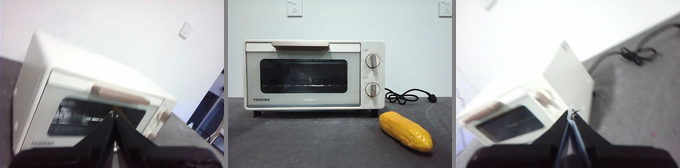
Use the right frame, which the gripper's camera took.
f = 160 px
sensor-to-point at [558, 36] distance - 73 centimeters.
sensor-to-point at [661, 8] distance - 59 centimeters.
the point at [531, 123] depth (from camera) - 39 centimeters.
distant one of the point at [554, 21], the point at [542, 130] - The point at [554, 21].
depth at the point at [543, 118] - 37 centimeters.
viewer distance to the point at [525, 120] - 39 centimeters.
